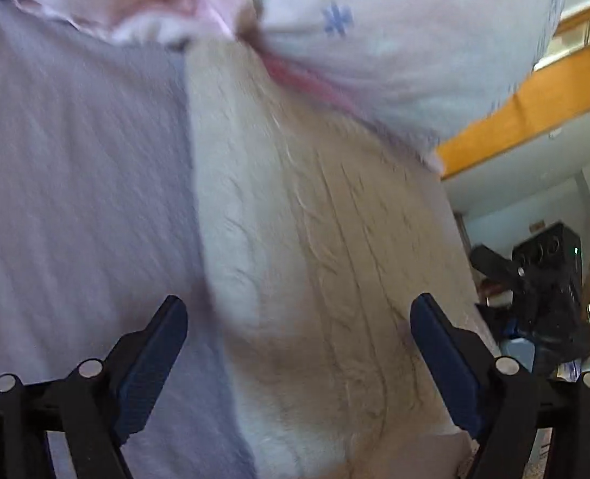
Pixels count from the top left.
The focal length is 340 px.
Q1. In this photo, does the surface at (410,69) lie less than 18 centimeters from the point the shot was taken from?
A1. no

